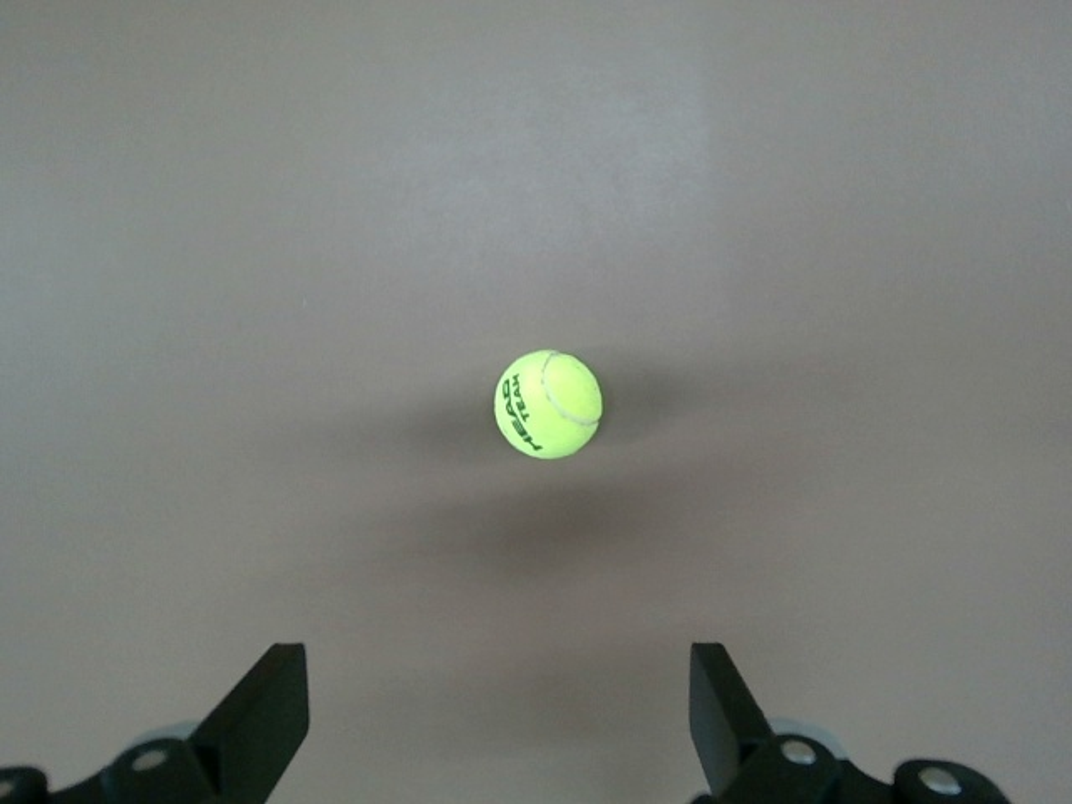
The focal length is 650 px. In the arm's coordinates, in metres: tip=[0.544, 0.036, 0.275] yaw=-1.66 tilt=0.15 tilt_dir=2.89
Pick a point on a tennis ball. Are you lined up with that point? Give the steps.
Tennis ball: at (548, 401)
Where the gripper would land: (532, 427)
Offset right in the picture: about 0.010 m
Offset up in the picture: about 0.016 m
Picture right, in the arm's axes = (cos(yaw), sin(yaw)) = (cos(-1.66), sin(-1.66)) = (-0.089, -0.996)
Picture up, in the arm's axes = (-sin(yaw), cos(yaw)) = (0.996, -0.089)
Move = offset right * picture right + offset up * picture up = 0.010 * (-0.089, -0.996) + 0.016 * (0.996, -0.089) = (0.015, -0.011) m
Goal = tip + move = (0.544, 0.036) + (0.015, -0.011) = (0.559, 0.025) m
Length of the move = sqrt(0.015^2 + (-0.011)^2) = 0.019 m
Lined up (within 0.02 m)? 0.019 < 0.02, so yes
